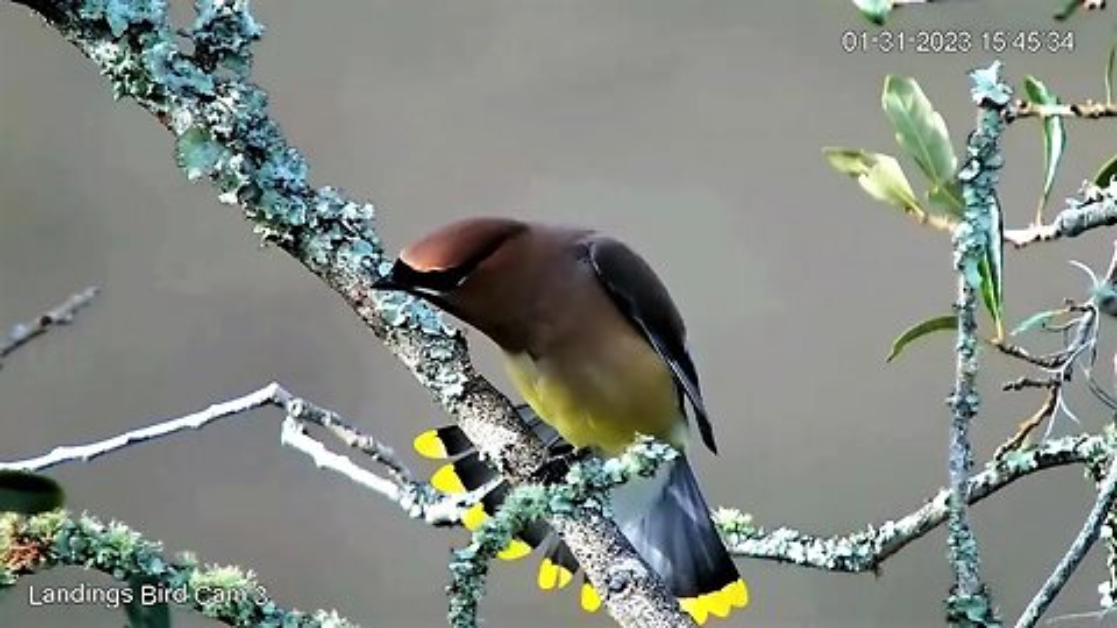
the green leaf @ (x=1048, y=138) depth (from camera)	739 mm.
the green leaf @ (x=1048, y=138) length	42 mm.
